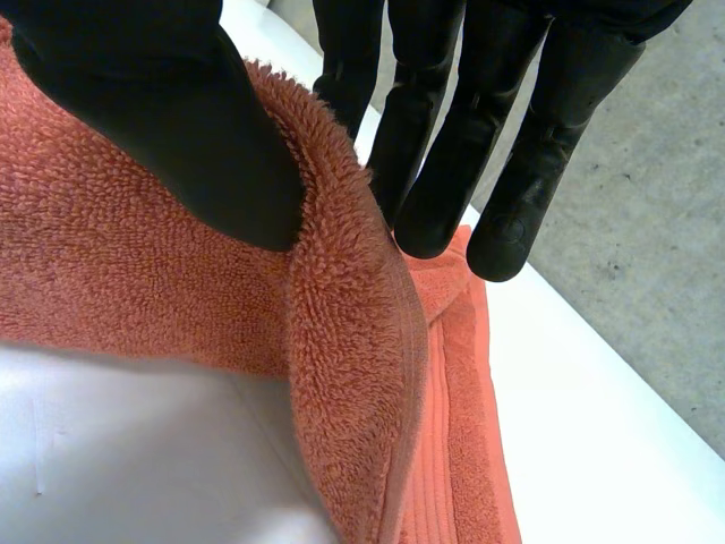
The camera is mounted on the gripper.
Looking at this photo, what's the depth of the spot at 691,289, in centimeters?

approximately 54.3 centimetres

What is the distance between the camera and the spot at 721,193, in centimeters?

approximately 51.7 centimetres

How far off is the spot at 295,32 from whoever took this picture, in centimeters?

approximately 83.6 centimetres

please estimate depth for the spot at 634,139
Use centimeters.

approximately 56.1 centimetres

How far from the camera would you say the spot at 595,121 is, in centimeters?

approximately 58.3 centimetres

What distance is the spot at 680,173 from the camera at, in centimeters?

approximately 53.7 centimetres

